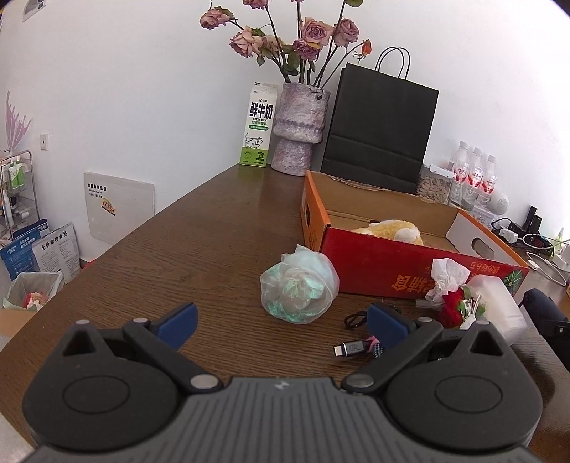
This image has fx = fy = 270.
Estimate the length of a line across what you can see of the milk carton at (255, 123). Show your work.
Physical span ≈ 6.8 cm
Edges: (246, 122), (272, 126)
Span in pixels = √((272 - 246)² + (126 - 122)²) = 26 px
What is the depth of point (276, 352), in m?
0.192
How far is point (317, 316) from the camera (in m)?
0.209
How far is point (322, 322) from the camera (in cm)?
23.0
